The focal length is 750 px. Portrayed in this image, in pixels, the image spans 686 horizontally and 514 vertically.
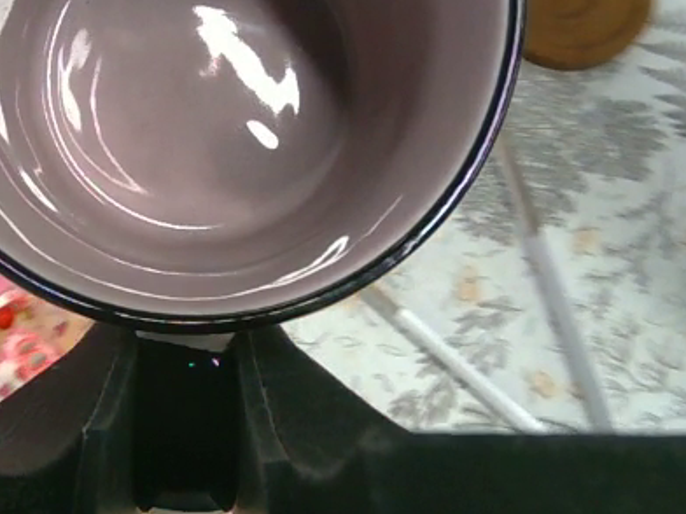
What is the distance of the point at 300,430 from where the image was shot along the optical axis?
78 mm

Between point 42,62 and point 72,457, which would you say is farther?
point 42,62

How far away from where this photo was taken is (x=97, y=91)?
0.134m

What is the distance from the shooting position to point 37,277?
0.322 feet

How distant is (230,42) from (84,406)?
3.22 inches

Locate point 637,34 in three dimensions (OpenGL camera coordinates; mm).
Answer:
(182, 141, -502)

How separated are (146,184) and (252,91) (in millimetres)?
27

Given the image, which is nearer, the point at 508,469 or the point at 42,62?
the point at 508,469

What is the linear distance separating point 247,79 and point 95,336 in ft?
0.196

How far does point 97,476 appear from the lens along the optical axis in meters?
0.066

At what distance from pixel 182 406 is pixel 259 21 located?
0.072 metres

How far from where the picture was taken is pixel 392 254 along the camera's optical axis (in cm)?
10.7

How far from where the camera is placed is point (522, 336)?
17.55 inches

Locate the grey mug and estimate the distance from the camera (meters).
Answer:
(193,35), 0.138 meters

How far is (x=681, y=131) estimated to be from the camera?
493 mm

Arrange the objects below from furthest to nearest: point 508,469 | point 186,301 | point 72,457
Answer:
point 186,301
point 72,457
point 508,469

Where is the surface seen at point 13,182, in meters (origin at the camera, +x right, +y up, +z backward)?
(-0.054, 0.012, -0.116)

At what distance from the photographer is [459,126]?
0.112m
